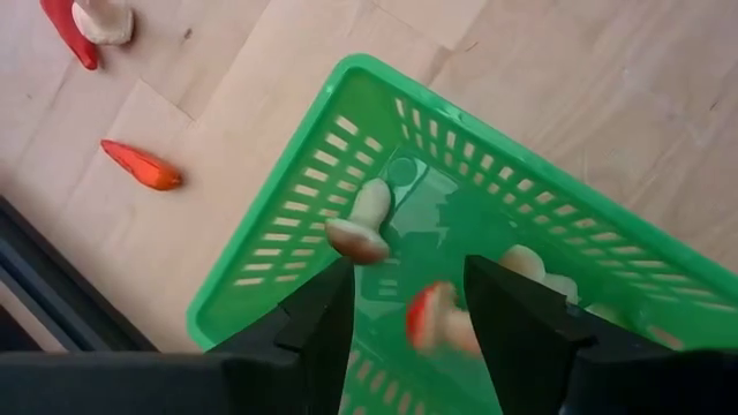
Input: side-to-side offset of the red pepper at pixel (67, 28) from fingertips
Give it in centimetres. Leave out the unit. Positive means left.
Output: 17.7
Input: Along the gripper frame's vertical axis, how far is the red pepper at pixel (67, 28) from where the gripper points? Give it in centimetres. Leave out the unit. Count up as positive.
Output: 8.1
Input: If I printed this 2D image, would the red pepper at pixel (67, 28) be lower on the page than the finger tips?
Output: no
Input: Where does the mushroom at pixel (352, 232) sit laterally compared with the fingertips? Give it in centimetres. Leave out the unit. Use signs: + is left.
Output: 1.8
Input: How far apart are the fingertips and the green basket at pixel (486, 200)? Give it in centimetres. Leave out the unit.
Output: 6.6
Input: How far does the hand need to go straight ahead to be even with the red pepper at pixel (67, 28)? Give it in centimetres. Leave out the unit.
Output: 12.7
